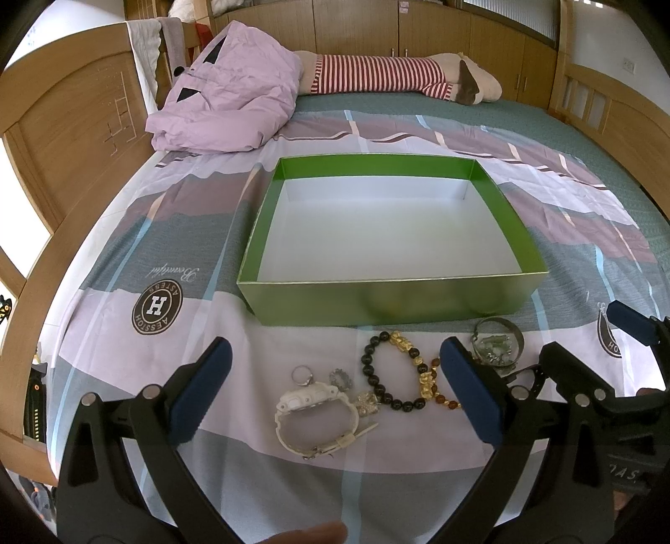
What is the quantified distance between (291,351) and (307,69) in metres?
0.94

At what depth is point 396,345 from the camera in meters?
0.22

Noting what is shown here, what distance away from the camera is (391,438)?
16.8 centimetres

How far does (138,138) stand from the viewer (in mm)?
457

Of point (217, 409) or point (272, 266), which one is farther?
point (272, 266)

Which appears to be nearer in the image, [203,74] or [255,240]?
[255,240]

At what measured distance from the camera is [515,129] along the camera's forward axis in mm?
609

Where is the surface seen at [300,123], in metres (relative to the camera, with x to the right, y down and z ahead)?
(-0.088, -0.369, 0.585)

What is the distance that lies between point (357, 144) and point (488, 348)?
1.423 ft

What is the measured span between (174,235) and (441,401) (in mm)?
400

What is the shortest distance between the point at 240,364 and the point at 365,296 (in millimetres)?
123

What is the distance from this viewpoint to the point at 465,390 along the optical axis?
81 millimetres

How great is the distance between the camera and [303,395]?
0.536ft

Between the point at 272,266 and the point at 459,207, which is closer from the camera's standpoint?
the point at 272,266

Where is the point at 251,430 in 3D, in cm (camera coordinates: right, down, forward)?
(-6.8, 13.3, 17.0)

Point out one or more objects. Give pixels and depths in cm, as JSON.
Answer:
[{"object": "empty green box", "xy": [389, 299], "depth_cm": 20.2}, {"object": "crumpled lilac jacket", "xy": [226, 101], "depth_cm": 48.2}, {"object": "striped plush toy", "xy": [398, 78], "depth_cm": 76.9}, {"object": "white watch", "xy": [314, 413], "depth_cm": 18.6}]

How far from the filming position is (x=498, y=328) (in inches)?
8.68

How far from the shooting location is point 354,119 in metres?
0.57
